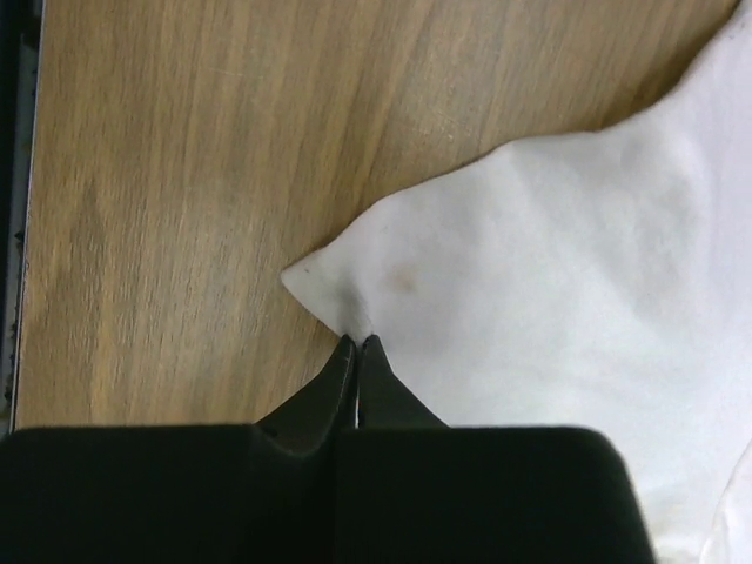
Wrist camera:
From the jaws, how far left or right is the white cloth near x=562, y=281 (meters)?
right by 0.063
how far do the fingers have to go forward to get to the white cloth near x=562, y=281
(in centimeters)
1.1
